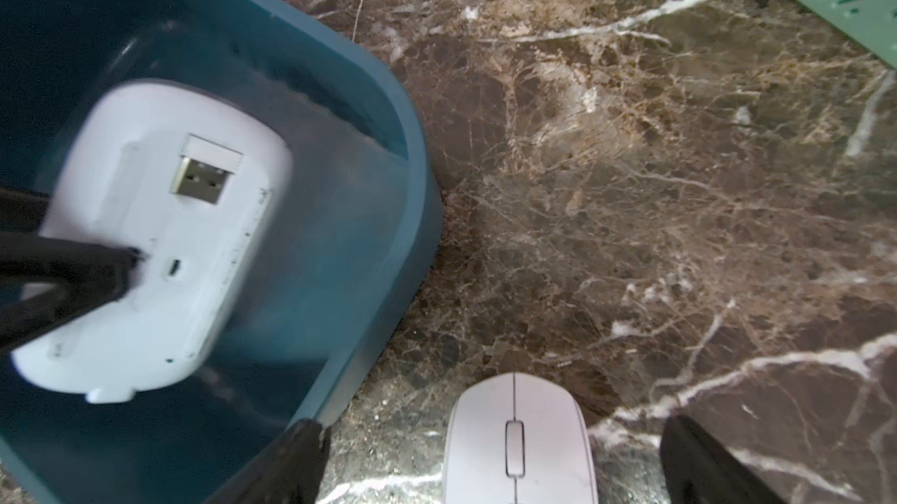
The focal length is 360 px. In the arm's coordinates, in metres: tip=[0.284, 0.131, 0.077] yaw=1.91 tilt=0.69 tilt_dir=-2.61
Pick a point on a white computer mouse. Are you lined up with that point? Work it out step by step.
White computer mouse: pixel (518, 476)
Where the gripper would land if it went straight down: (508, 401)
Error right in the picture ≈ 0.005 m
Error up in the picture ≈ -0.023 m
Picture right, in the arm's axes = (cos(yaw), sin(yaw)) = (cos(1.91), sin(1.91)) = (-0.333, 0.943)
Picture up, in the arm's axes = (-sin(yaw), cos(yaw)) = (-0.943, -0.333)
Move = error right × picture right + error up × picture up = 0.005 × (-0.333, 0.943) + (-0.023) × (-0.943, -0.333) = (0.020, 0.012) m
New position = tip + move = (0.284, 0.131) + (0.020, 0.012) = (0.304, 0.143) m
Distance to move = √(0.020² + 0.012²) = 0.023 m
Lined up (within 0.02 m)? 0.023 ≥ 0.02, so no
